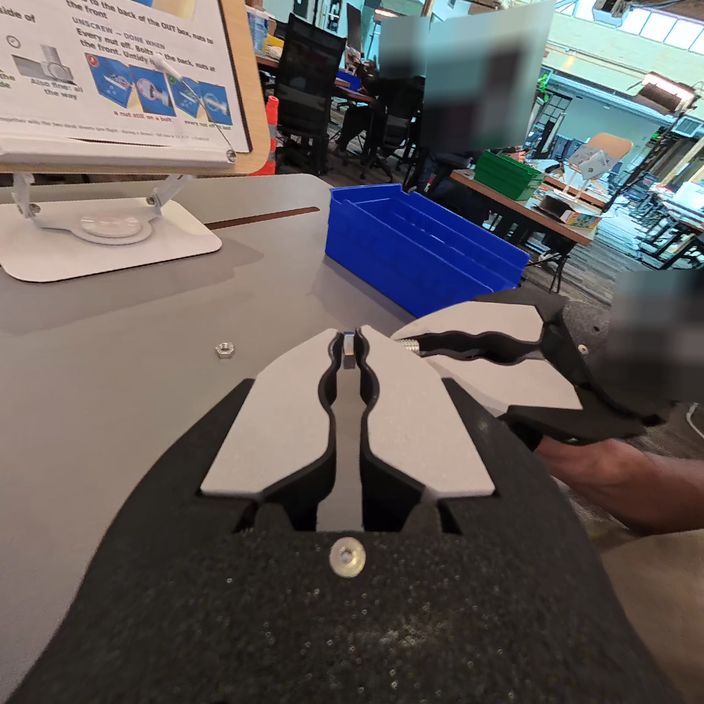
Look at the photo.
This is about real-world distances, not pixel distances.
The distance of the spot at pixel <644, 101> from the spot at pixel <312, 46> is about 7 feet.
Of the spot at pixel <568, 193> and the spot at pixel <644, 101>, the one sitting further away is the spot at pixel <568, 193>.
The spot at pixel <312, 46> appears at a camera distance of 7 feet.
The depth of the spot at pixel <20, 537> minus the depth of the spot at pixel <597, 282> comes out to -10 feet.
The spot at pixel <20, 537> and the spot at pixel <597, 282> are 14 feet apart.
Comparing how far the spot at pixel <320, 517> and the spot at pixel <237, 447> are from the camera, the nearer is the spot at pixel <237, 447>.
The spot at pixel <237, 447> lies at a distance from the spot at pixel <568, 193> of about 10 feet.
